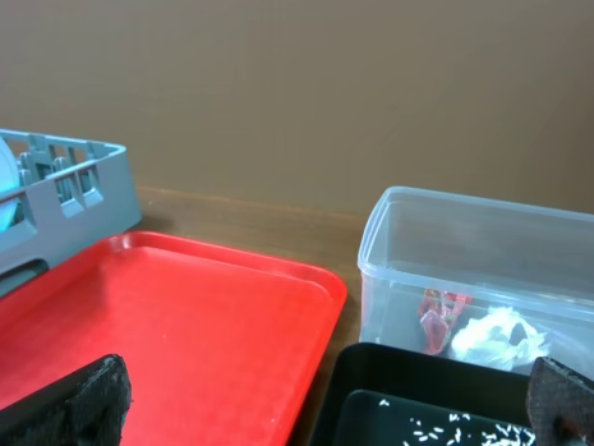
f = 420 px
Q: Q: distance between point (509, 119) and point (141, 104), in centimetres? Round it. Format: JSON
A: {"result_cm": 53}
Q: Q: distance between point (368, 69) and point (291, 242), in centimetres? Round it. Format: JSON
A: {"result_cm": 25}
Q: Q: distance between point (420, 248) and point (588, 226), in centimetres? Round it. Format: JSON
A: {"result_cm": 17}
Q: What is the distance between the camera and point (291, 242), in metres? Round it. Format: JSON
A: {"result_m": 0.54}
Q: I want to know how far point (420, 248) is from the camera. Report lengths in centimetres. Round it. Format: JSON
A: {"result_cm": 46}
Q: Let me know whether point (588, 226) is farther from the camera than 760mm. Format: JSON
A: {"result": false}
